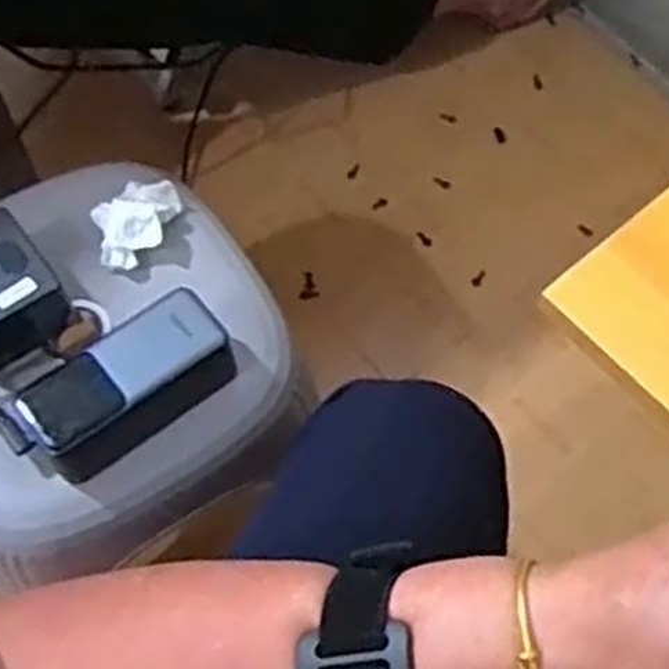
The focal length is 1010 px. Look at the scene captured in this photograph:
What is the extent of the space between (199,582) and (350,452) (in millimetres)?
274

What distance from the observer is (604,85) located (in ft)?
3.693

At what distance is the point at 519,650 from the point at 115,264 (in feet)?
1.600

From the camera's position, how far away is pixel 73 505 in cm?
61.4

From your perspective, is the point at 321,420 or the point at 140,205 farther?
the point at 140,205

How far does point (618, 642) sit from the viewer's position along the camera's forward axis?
254mm

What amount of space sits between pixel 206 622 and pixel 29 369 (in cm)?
40.4

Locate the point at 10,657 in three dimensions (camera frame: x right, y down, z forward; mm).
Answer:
(-96, 96, 306)

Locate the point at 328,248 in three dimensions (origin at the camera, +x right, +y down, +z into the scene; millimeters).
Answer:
(-5, -88, 1043)

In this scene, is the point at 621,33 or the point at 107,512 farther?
the point at 621,33

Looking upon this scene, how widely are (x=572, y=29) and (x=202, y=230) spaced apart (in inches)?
25.84

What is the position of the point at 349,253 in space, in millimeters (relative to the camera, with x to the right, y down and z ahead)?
(16, -83, 1042)

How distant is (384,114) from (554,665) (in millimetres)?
932

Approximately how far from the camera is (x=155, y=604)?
310 mm

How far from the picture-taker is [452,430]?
0.582 metres

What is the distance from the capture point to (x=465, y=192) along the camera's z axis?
3.560ft

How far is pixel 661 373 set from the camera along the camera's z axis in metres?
0.460

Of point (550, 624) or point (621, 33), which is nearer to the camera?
point (550, 624)

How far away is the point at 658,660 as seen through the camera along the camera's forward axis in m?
0.247

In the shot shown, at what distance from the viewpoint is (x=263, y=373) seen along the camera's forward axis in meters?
0.658

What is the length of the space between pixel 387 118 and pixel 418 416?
0.620 meters

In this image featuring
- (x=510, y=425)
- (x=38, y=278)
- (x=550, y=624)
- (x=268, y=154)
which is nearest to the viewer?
(x=550, y=624)

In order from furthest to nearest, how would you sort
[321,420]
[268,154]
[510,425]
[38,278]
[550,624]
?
[268,154], [510,425], [38,278], [321,420], [550,624]
